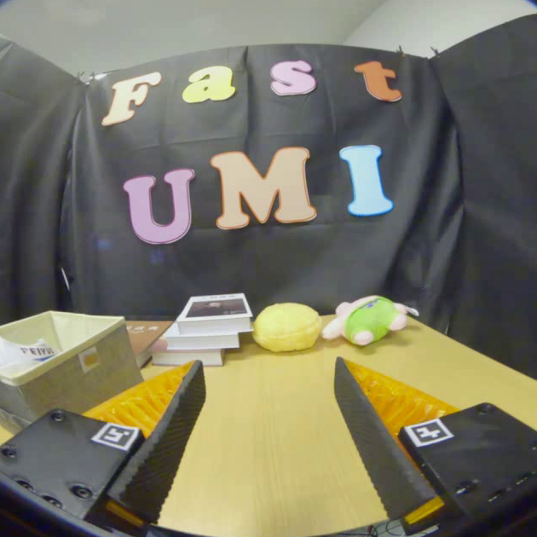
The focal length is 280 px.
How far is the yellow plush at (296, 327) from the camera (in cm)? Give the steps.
Physical size ≈ 16.2 cm
Opposite edges: (253, 327), (321, 327)
Size in pixels = 321 - 253 = 68 px
Distance = focal length × physical size / size in pixels = 280 × 16.2 / 68 = 66.7 cm
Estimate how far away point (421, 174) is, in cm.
96.8
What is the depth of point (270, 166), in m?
1.047
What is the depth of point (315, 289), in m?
1.082
